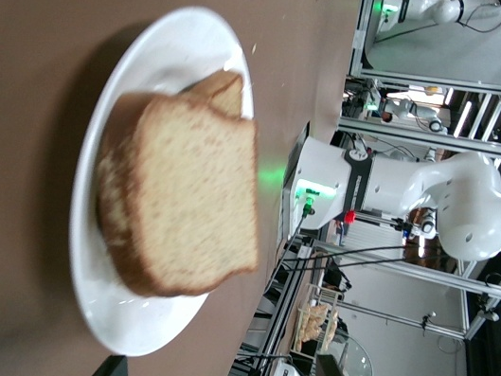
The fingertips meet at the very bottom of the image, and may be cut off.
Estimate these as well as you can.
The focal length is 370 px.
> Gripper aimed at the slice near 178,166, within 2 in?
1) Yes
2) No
2
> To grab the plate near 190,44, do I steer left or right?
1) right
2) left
2
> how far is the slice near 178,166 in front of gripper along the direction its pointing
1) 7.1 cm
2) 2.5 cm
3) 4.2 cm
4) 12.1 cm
2
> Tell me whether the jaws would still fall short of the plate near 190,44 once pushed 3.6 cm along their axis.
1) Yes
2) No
1
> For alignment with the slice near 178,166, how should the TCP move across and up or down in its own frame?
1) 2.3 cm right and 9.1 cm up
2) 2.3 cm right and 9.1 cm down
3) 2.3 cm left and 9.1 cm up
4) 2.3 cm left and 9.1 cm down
3
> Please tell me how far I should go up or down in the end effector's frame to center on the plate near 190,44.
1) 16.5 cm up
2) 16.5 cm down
1
